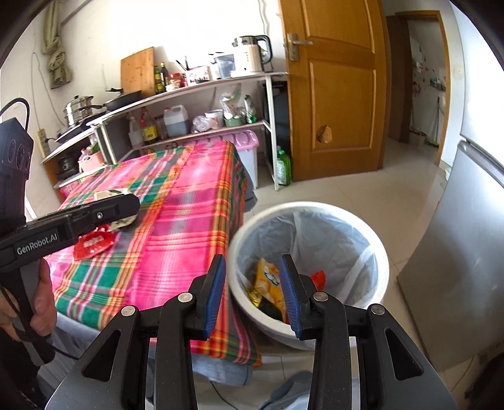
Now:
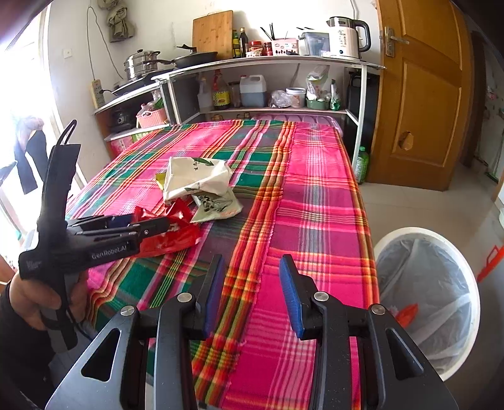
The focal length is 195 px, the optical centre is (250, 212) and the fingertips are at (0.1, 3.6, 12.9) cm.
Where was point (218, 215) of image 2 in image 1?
[123, 224]
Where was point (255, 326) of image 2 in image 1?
[137, 280]
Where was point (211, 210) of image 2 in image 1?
[120, 222]
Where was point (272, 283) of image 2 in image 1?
[149, 255]
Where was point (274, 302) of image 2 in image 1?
[149, 265]
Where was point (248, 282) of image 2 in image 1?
[135, 258]
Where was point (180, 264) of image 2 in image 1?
[103, 257]
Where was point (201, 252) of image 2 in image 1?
[114, 248]
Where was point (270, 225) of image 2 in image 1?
[153, 224]
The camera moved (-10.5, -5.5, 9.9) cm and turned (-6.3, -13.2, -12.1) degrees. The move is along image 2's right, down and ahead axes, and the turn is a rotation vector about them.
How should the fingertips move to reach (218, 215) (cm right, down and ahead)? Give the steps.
Same point in image 1: (123, 224)
Lens distortion: too large to triangulate
Depth ≈ 22.1 cm
Right of the camera = (x − centre x) × depth / focal length = (218 − 250) × 22.1 / 195 = -3.6 cm
Down from the camera = (y − centre y) × depth / focal length = (215 − 212) × 22.1 / 195 = 0.3 cm
Offset = (right, down, depth) − fingertips = (-3.6, 0.3, 22.1) − (0.1, 3.6, 12.9) = (-3.7, -3.3, 9.2) cm
Would closing now pinch that exact spot? no
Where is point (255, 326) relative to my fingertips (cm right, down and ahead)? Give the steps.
Same point in image 1: (137, 280)
Lens distortion: significant, but it mostly cancels in the depth
Without the rotation = (137, 280) rotated by (6.3, 13.2, 12.1) degrees = (185, 234)
Parallax in y = 234 − 326 = -92 px
Pixels from centre = 234 − 212 = 22 px
Depth = (focal length × move down − pixels from centre × move ahead) / parallax = (195 × (-5.5) − 22 × 9.9) / (-92) = (-1072.5 − 217.8) / (-92) = -1290.3 / (-92) = 14.0 cm
Right of the camera ≈ 0.4 cm
Down from the camera ≈ 9.4 cm
Offset = (right, down, depth) − fingertips = (0.4, 9.4, 14.0) − (0.1, 3.6, 12.9) = (0.3, 5.8, 1.1) cm
Would closing now pinch that exact spot? no
